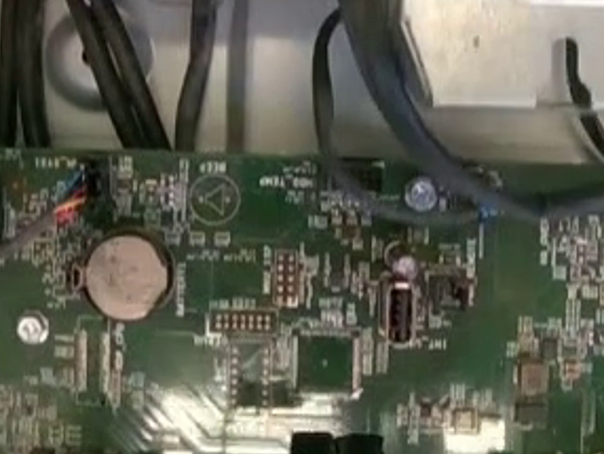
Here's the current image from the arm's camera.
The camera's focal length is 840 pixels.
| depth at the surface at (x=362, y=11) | 13.2 centimeters |
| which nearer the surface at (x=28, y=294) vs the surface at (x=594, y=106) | the surface at (x=594, y=106) |
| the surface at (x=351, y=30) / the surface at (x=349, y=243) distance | 8.1 centimeters |
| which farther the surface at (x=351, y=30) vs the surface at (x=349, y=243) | the surface at (x=349, y=243) |
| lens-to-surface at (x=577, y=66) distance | 12.3 centimeters |
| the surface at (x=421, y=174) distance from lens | 20.5 centimeters |
